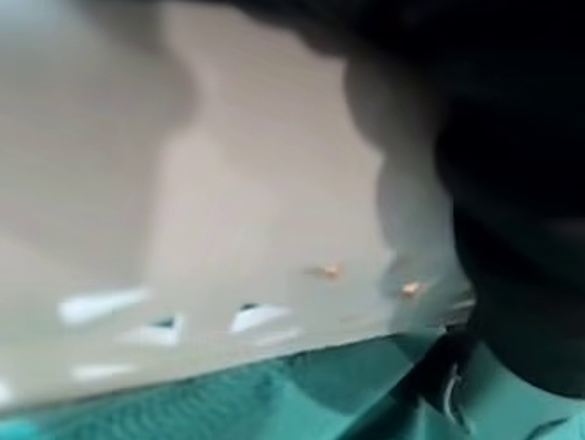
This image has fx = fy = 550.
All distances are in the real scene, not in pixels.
Straight-line distance, the spot at (x=196, y=212) to the spot at (x=272, y=212): 1 cm.
Straight-line distance, the spot at (x=258, y=207) to the spot at (x=505, y=225): 3 cm.
Straight-line distance, the spot at (x=24, y=387) to the spot at (x=317, y=252): 4 cm.
The camera sees the spot at (x=258, y=207) at a depth of 7 cm.
The camera sees the spot at (x=196, y=212) at a depth of 7 cm.
